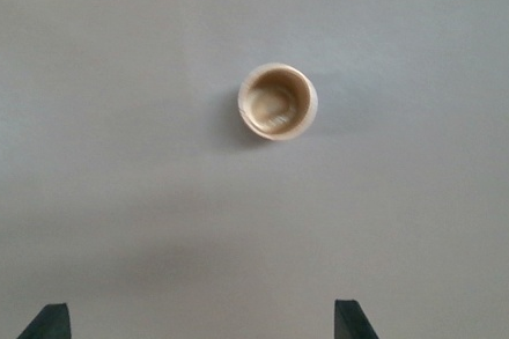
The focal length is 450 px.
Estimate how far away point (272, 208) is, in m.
0.61
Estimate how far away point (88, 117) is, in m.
0.61
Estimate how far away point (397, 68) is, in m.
0.60
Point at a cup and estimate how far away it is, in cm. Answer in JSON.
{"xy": [278, 98], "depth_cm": 59.8}
